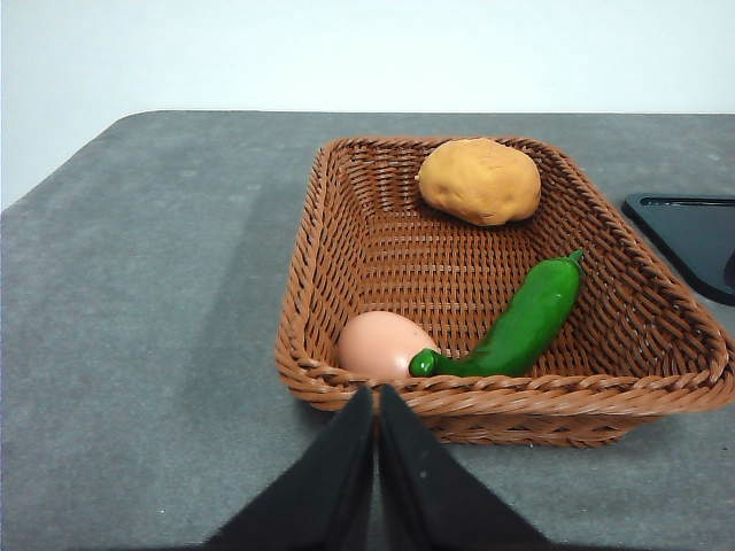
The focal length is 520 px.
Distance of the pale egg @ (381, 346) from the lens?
Depth: 9.6 inches.

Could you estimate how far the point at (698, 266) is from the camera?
The point at (698, 266) sits about 15.0 inches away.

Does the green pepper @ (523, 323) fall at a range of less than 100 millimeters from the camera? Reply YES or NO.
NO

